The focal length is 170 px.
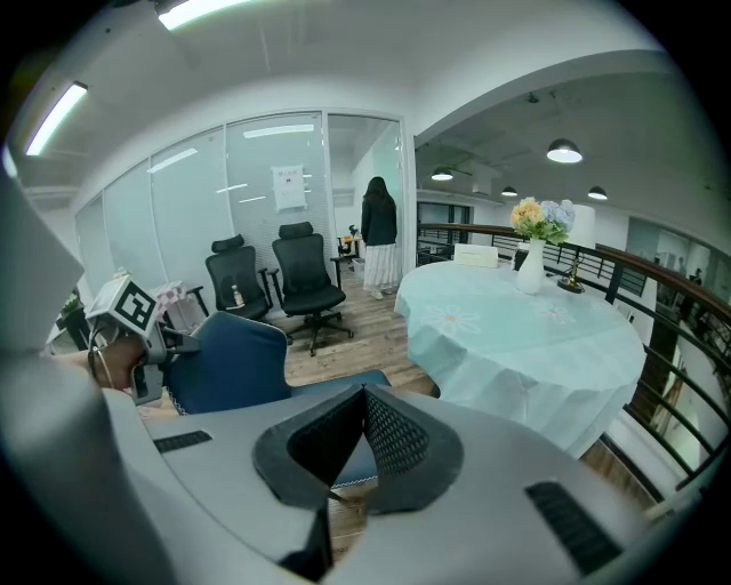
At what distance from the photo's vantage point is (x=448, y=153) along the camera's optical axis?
12.138 feet

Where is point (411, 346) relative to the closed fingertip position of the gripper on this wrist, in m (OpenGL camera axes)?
(0.129, -0.079, -0.336)

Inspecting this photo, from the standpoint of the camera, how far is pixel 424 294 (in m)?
0.55

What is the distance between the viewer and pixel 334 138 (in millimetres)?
3392

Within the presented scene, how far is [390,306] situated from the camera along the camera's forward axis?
7.022 ft

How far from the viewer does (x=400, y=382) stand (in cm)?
108.7

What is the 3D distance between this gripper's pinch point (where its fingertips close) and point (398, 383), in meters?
1.13

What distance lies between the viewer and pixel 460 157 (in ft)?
12.39

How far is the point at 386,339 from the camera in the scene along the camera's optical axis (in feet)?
5.01

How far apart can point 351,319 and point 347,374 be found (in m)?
0.78

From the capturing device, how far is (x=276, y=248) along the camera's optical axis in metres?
1.49

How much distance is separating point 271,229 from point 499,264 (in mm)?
2039

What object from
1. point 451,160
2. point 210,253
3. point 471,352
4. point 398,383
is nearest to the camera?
point 471,352

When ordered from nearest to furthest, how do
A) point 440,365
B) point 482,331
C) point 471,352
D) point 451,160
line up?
point 471,352 < point 482,331 < point 440,365 < point 451,160

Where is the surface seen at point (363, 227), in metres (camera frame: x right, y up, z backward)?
(-0.030, 0.851, -2.017)

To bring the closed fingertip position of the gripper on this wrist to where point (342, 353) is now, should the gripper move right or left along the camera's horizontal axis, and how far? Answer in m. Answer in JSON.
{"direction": "left", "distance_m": 0.195}

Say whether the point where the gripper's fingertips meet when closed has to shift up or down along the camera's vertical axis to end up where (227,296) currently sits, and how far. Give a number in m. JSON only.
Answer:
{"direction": "up", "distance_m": 0.063}

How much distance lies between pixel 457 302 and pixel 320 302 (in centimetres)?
104.8

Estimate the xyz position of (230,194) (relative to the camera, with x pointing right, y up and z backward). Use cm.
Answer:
(-143.1, 108.2, -137.4)

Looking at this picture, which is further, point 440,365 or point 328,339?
point 328,339

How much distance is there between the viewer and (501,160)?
3455mm

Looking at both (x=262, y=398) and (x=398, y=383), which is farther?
(x=398, y=383)

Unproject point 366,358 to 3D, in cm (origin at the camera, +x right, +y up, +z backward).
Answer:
(-0.1, -48.5, -133.3)

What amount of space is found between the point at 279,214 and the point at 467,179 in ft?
16.81

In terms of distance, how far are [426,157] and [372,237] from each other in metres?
3.71

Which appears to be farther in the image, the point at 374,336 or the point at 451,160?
the point at 451,160

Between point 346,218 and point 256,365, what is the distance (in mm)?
4595
